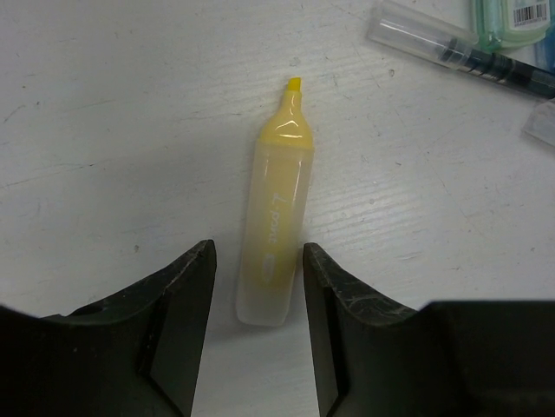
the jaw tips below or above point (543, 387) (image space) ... Above.
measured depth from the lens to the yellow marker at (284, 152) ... 14 centimetres.
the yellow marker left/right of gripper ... Right.
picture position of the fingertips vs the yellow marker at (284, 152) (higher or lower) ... Lower.
